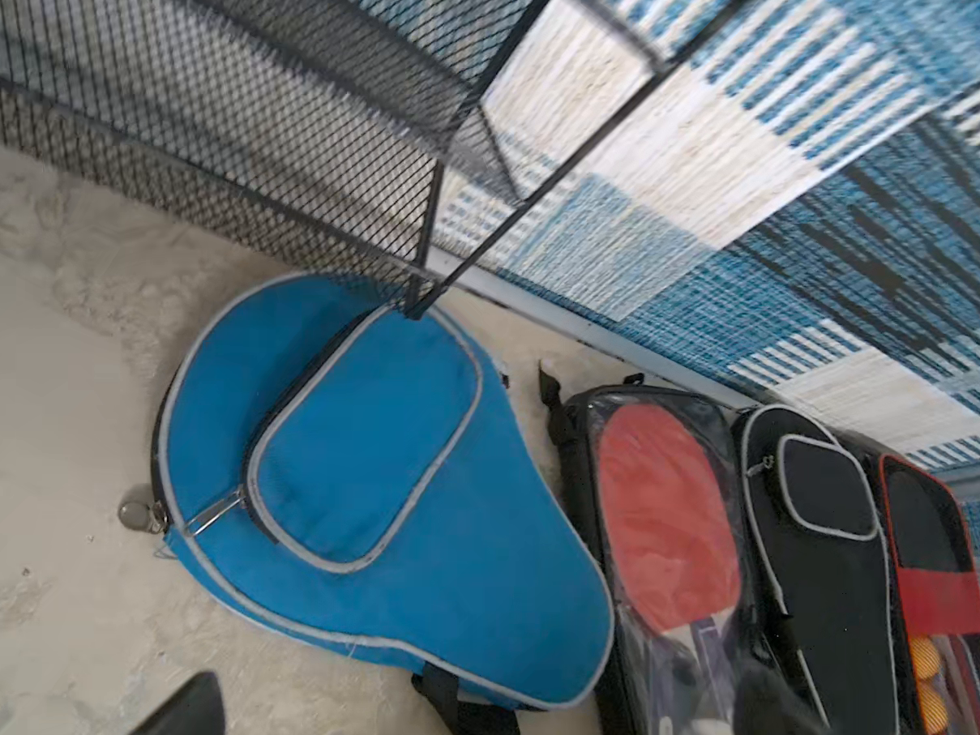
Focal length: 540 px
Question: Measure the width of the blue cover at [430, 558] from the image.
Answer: 245 millimetres.

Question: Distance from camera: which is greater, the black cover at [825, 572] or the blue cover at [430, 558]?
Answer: The black cover.

